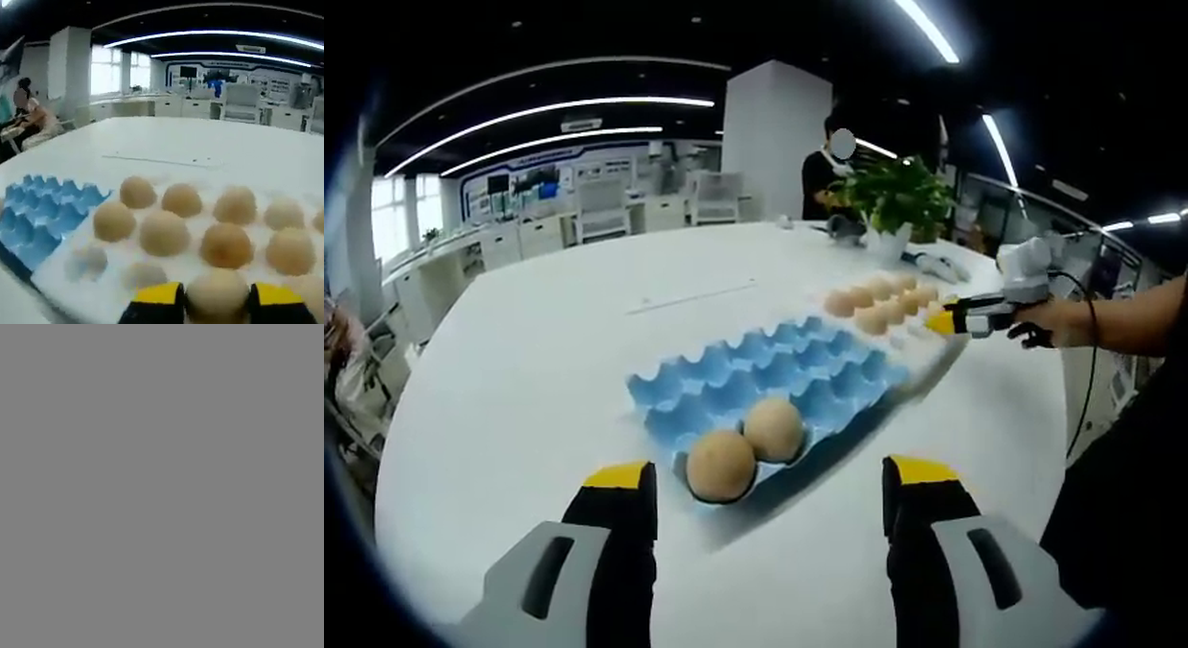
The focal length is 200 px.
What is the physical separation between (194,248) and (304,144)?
64.9 cm

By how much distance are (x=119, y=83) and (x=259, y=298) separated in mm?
6718

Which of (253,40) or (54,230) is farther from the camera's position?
(253,40)

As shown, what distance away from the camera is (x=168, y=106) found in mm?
2670

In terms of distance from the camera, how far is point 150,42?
565.8cm

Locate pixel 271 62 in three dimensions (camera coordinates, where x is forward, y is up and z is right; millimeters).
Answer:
(5465, 3526, 3367)

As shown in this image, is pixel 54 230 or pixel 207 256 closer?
pixel 207 256

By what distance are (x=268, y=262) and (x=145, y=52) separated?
7.319 m

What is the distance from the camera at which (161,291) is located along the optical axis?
8.6 cm

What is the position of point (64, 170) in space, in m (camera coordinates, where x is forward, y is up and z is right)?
(0.426, -0.010, -0.227)

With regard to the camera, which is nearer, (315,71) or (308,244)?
(308,244)

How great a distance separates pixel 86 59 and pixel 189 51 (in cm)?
361.4

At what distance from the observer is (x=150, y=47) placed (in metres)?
5.980

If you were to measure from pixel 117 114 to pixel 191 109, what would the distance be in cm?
132.0

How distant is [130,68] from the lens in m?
6.065

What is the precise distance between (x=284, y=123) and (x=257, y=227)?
2.435m

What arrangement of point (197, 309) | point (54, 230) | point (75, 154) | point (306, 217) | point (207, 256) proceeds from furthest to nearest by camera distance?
point (75, 154), point (54, 230), point (306, 217), point (207, 256), point (197, 309)

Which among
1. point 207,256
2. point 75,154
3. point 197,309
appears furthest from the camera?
point 75,154

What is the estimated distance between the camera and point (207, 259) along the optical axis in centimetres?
13.1

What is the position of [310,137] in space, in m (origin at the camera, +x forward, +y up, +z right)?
(0.691, 0.130, 0.626)

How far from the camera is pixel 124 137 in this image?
2.154 ft

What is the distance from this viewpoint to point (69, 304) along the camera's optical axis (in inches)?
4.22

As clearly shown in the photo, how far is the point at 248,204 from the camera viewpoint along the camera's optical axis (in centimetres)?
16.8
